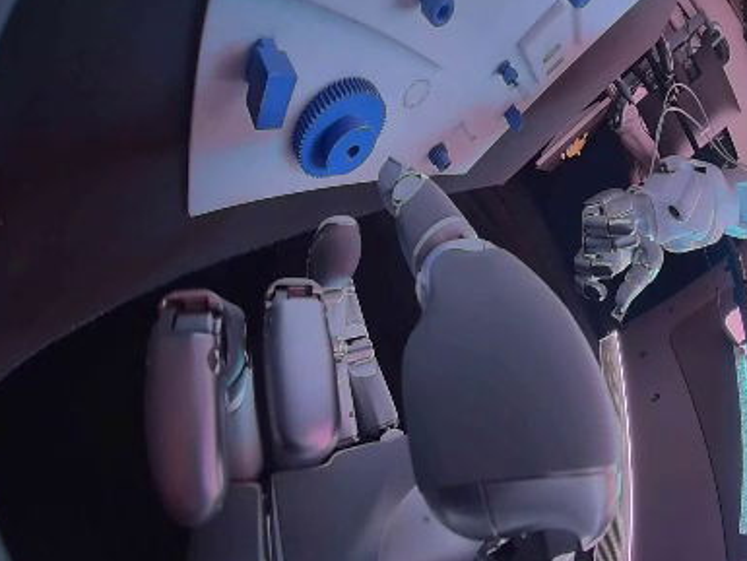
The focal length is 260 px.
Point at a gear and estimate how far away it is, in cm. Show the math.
Pixel: (340, 127)
Opposite edges: (301, 167), (376, 91)
Size in the image = √((376 - 301)² + (167 - 91)²) = 107 px
Actual size ≈ 5.5 cm
Distance from the camera = focal length × actual size / size in the image = 260 × 5.5 / 107 = 13.4 cm
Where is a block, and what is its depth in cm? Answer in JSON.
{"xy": [270, 80], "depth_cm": 7.3}
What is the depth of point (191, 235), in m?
0.140
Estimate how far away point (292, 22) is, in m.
0.079
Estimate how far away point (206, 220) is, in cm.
14.2
